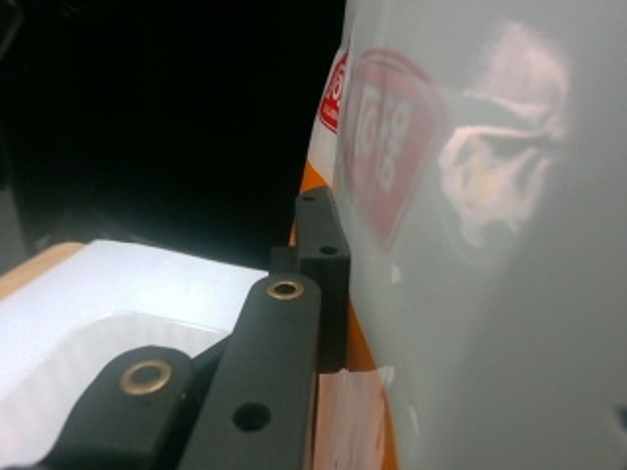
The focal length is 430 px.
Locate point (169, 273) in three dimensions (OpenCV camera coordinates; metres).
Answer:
(-0.168, 0.045, 0.493)

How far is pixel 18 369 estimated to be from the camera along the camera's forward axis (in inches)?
13.96

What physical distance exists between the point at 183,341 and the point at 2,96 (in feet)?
4.54

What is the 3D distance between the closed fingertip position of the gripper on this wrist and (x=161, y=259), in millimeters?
451

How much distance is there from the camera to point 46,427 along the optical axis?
0.25 m

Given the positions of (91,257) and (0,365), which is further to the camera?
(91,257)

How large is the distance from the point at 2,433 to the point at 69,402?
0.05 meters

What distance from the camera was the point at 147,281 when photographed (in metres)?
0.48

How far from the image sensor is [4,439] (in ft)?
0.73

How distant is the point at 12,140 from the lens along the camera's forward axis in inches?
51.98

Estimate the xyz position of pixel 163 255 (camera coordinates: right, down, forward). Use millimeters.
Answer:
(-186, 25, 525)

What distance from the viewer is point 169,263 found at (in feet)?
1.68

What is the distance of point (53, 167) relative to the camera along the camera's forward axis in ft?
4.57

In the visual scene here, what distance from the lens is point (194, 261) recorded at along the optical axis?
51.9 cm

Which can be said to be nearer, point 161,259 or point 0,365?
point 0,365

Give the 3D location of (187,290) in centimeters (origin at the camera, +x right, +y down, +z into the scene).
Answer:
(-14.0, 6.2, 46.7)

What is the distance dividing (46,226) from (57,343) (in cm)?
145.4

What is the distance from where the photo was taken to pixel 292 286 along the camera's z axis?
0.08 m

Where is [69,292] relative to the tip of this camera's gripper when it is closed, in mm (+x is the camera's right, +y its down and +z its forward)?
(-264, 66, 341)

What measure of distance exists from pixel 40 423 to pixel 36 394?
0.02 m

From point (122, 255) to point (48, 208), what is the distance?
1160 mm

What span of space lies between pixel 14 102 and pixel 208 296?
1.24m
